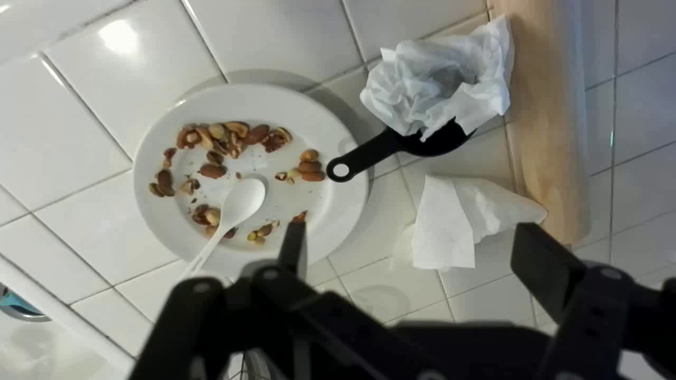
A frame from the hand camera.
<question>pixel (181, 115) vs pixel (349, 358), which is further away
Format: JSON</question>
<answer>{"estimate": "pixel (181, 115)"}</answer>
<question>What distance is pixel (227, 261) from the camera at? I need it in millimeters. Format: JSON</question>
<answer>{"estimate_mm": 408}</answer>
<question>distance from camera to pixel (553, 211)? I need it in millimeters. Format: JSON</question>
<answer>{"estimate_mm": 391}</answer>
